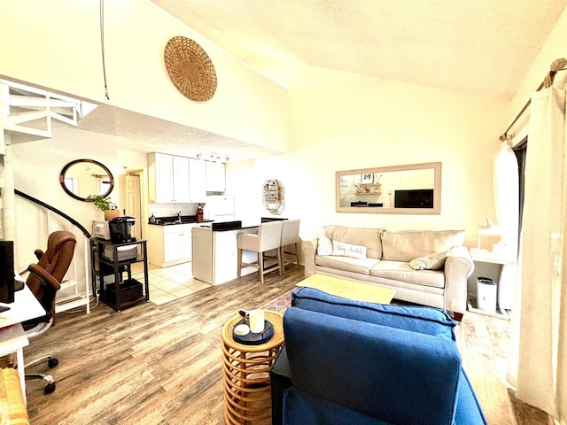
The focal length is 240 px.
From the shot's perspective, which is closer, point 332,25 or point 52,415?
point 52,415

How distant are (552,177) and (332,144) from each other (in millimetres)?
3234

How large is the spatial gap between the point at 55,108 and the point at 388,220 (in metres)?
4.53

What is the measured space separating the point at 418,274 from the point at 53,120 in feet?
14.4

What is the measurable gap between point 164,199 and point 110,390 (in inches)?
146

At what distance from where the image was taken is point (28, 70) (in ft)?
6.22

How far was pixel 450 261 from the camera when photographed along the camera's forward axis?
2711 millimetres

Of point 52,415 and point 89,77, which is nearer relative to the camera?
point 52,415

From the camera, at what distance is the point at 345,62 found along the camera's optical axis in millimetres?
2881

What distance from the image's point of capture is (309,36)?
240cm

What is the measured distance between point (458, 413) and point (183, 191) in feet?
17.5

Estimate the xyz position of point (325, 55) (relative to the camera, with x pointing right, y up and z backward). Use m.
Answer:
(0.49, 1.82, -2.80)

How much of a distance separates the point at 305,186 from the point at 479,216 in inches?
108

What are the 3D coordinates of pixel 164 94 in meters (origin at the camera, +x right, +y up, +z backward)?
(-1.32, 1.31, -2.69)

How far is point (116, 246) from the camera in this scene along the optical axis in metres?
2.88

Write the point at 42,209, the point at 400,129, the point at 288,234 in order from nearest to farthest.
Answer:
the point at 42,209
the point at 400,129
the point at 288,234

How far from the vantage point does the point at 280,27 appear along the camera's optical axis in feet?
7.86

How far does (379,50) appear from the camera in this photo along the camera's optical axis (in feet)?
7.56

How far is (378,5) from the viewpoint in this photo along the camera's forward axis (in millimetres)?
1630

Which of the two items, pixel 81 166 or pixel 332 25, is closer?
pixel 332 25

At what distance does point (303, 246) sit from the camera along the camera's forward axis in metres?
3.73

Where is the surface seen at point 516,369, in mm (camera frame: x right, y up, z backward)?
(1644, -1112, -1713)

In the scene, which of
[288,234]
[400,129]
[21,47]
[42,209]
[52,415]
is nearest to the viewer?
[52,415]
